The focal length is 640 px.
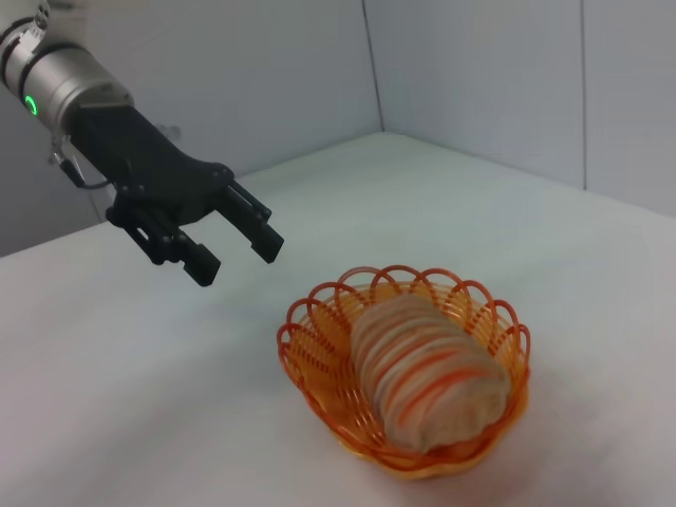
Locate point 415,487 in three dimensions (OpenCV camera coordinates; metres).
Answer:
(0.036, 0.120, 0.332)

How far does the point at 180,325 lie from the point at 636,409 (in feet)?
1.139

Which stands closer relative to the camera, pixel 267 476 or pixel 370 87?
pixel 267 476

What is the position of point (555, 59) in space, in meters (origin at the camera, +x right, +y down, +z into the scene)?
(0.191, -0.178, 0.587)

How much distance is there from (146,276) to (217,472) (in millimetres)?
311

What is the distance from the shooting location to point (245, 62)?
81.7cm

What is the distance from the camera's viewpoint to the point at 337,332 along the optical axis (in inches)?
17.08

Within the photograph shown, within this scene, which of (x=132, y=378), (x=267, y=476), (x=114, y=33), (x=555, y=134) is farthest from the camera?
(x=114, y=33)

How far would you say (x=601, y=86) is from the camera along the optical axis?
1.805ft

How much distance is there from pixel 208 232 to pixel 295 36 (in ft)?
0.984

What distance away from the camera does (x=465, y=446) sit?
309 mm

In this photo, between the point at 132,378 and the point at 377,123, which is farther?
the point at 377,123

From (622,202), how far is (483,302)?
199 mm

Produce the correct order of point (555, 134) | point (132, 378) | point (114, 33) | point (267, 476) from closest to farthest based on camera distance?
point (267, 476)
point (132, 378)
point (555, 134)
point (114, 33)

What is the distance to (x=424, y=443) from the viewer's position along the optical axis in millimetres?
291

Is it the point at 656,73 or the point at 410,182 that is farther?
the point at 410,182

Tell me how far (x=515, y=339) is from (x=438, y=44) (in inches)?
18.97

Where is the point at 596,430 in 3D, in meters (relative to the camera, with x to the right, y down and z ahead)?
(0.134, 0.093, 0.344)

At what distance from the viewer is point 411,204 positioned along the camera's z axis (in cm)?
66.8

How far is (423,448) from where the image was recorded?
293 millimetres

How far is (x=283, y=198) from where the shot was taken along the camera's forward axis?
0.762 m

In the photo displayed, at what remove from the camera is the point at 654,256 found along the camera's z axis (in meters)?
0.488

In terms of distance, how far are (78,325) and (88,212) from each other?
378 mm
